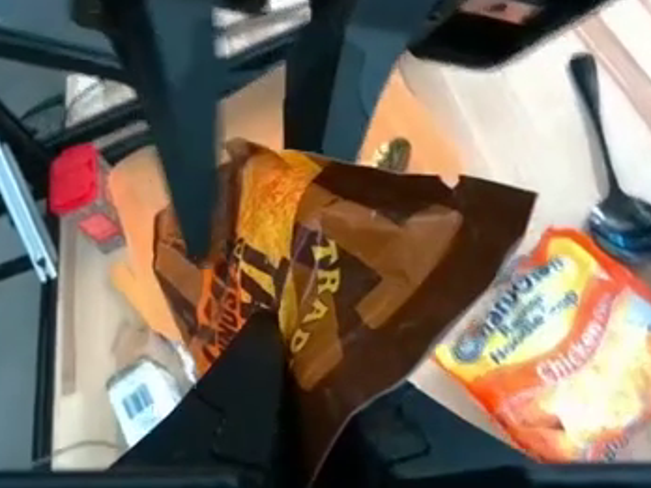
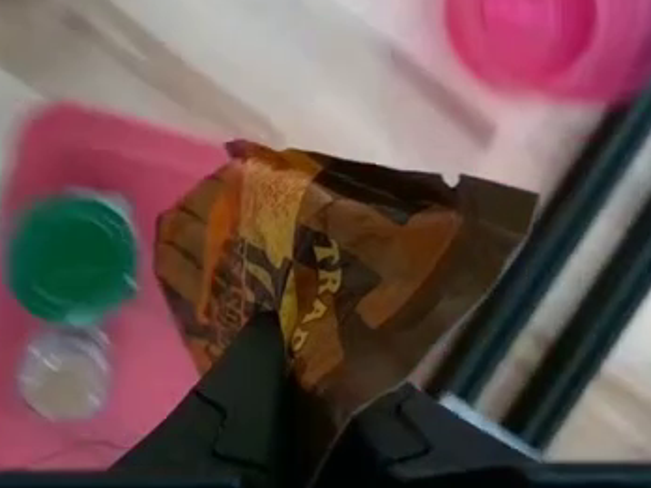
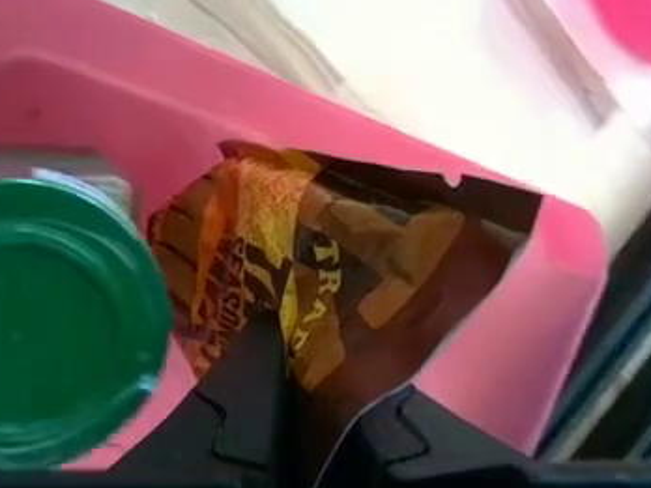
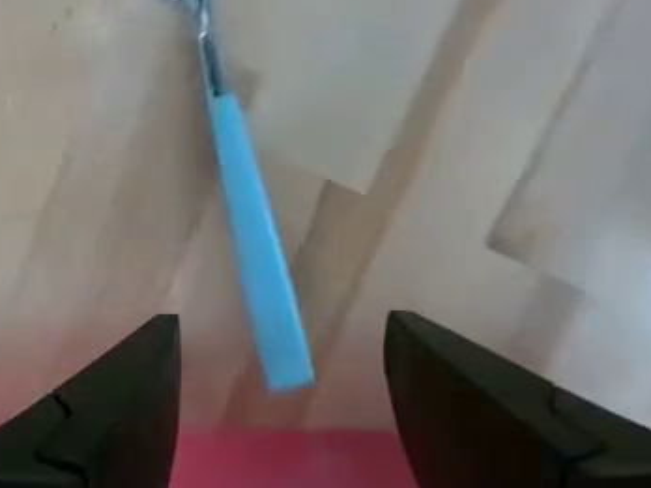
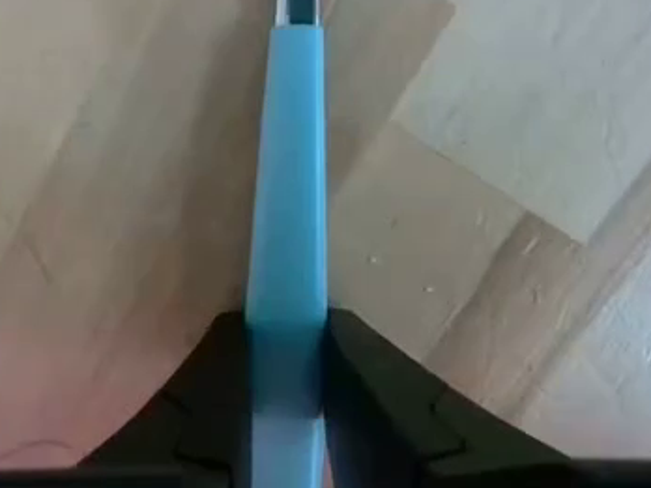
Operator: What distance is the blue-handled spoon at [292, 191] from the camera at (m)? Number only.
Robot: 0.093
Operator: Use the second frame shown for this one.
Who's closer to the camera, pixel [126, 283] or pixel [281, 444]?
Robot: pixel [281, 444]
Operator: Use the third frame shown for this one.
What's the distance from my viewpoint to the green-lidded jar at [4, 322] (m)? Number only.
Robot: 0.080
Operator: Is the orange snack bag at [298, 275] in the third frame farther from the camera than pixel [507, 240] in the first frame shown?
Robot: yes
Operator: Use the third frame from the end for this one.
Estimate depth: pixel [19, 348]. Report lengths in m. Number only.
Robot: 0.081
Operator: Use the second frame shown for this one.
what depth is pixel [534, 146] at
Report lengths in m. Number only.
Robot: 0.365
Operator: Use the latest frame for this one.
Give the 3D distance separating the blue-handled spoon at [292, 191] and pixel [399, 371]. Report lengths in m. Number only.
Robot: 0.030
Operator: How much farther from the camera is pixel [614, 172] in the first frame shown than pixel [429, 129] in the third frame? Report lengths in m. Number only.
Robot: 0.236
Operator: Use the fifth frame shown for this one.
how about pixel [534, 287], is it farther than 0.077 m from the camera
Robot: yes
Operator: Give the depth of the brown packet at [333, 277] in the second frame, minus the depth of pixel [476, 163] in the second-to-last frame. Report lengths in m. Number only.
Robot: -0.106
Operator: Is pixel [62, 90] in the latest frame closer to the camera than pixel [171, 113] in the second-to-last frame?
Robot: yes
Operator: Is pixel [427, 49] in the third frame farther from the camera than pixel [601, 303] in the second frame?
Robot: no
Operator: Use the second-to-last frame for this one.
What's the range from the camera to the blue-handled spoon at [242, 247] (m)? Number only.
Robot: 0.179
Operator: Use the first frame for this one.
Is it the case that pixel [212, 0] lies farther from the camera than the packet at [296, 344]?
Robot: yes
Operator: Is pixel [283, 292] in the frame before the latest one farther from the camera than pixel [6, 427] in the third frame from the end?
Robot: yes
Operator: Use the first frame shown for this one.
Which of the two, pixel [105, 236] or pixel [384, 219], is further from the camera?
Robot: pixel [105, 236]
